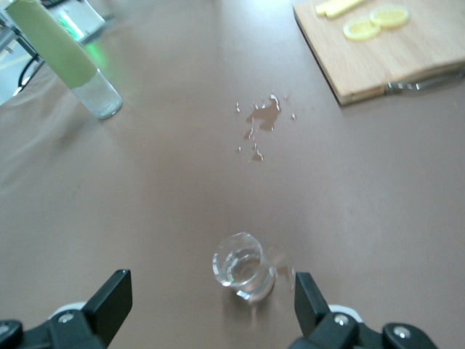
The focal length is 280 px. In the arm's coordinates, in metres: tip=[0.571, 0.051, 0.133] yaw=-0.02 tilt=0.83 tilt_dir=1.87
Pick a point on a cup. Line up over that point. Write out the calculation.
Cup: pixel (243, 268)
Going straight down, the gripper lands at: (270, 322)
Offset right in the image ≈ -0.024 m
Offset up in the image ≈ 0.054 m
Image right, in the arm's axes = (cos(yaw), sin(yaw)) = (cos(-0.02), sin(-0.02)) = (1.000, -0.020)
Image up, in the arm's axes = (-sin(yaw), cos(yaw)) = (0.020, 1.000)
Move = offset right × image right + offset up × image up = -0.024 × (1.000, -0.020) + 0.054 × (0.020, 1.000) = (-0.023, 0.054) m
New position = tip + move = (0.571, 0.051) + (-0.023, 0.054) = (0.548, 0.105) m
Distance to move = √((-0.023)² + 0.054²) = 0.059 m
Lined up already (within 0.02 m)? 0.059 ≥ 0.02, so no
